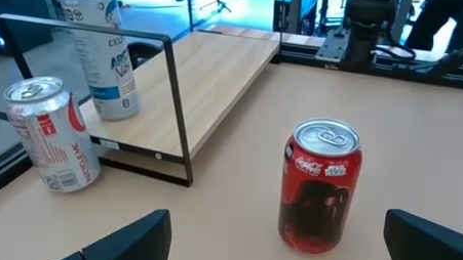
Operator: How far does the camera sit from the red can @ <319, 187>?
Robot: 27.6 cm.
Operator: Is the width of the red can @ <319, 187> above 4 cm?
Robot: Yes.
